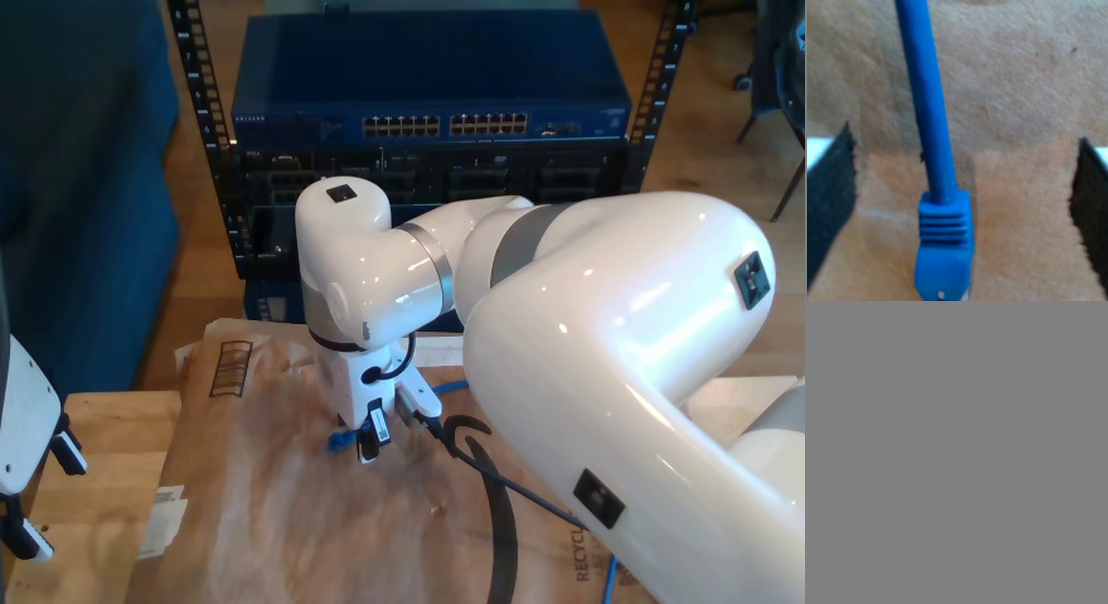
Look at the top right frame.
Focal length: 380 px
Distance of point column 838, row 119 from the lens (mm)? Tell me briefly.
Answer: The z-distance from the camera to point column 838, row 119 is 100 mm.
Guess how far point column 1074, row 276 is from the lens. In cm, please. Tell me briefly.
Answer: In camera coordinates, point column 1074, row 276 has a depth of 11.7 cm.
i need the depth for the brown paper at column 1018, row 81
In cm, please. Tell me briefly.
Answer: In camera coordinates, the brown paper at column 1018, row 81 has a depth of 9.7 cm.
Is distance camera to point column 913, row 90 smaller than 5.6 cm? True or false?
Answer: false
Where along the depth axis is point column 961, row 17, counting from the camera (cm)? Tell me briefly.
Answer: The depth of point column 961, row 17 is 9.2 cm.
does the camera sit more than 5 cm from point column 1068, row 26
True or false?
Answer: true
